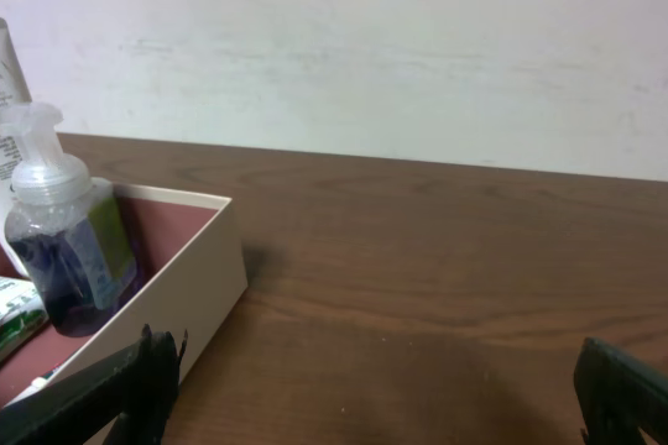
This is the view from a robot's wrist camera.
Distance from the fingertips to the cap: 27.6cm.
